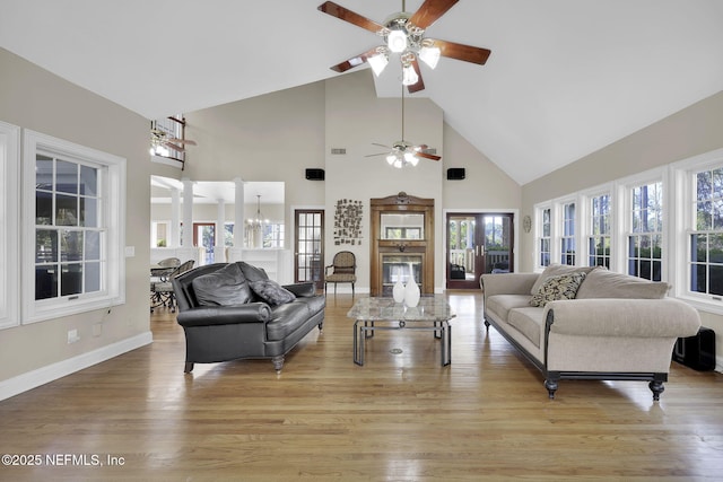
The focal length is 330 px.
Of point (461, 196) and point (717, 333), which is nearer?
point (717, 333)

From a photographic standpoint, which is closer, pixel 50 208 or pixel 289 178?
pixel 50 208

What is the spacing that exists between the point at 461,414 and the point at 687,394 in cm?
183

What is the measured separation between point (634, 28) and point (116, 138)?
505 cm

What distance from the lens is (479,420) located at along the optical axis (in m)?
2.13

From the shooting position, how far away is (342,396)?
246 centimetres

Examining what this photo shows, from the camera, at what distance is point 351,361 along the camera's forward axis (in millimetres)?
3164

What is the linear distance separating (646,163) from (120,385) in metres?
5.75

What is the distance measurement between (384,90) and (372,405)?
643 centimetres

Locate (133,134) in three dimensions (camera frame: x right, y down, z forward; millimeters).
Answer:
(-2498, -1166, 3605)

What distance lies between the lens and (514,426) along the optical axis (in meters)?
2.07

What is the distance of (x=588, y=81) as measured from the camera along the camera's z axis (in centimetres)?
372

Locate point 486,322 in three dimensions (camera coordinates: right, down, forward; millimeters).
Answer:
(1603, 1045, 4219)

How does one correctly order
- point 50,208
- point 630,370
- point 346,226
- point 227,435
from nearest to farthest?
point 227,435 → point 630,370 → point 50,208 → point 346,226

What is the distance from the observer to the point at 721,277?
306 centimetres

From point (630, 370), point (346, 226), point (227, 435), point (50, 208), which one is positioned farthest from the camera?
point (346, 226)

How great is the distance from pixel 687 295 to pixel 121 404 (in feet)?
17.0

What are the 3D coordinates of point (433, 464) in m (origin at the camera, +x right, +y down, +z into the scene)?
(0.38, 1.17, 1.73)

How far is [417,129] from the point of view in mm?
7234

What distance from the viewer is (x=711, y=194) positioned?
10.4ft

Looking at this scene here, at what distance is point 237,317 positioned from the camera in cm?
284

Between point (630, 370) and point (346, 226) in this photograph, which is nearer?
point (630, 370)

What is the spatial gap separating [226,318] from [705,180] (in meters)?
4.76
